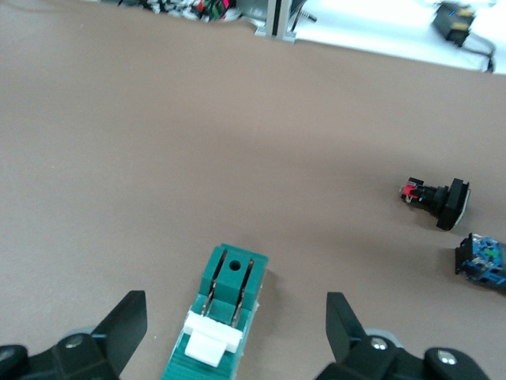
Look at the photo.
1. I'm trying to aim at the switch at (220, 317) — tell me the sideways and up/down shift.
1: 0.015m to the left, 0.030m down
2: 0.015m to the left, 0.030m up
1
2. Advance the TCP 0.08m along its approach direction: would it remain short of the switch at (220, 317)?
1: Yes
2: No
2
